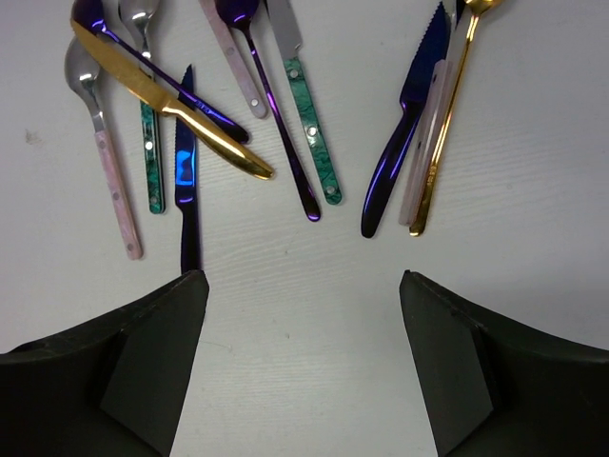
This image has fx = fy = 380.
How far in the gripper's pointing direction does the gold spoon at (422, 219) lie beyond the fingertips? Give it in cm. Answer in JSON.
Answer:
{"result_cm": 10.0}
How much more forward travel do the fingers need to be level with the teal-handled knife at (286, 32)? Give it in cm. Answer in JSON.
Answer:
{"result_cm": 21.5}
Hey, is the hand aimed at the teal-handled knife at (286, 32) to within about 4 centimetres? Answer in JSON.
Answer:
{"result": true}
How far forward along the gripper's axis does the pink handle at (102, 138) sit relative to the gripper's fingertips? Give it in cm. Answer in JSON.
Answer:
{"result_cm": 18.3}
Is the gold spoon at (422, 219) to your left, gripper-wise? Answer in JSON.
Answer:
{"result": false}
Lateral offset direction of the pink handle at (102, 138) relative to the TCP: left or right? Answer in JSON.
Answer:
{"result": "left"}
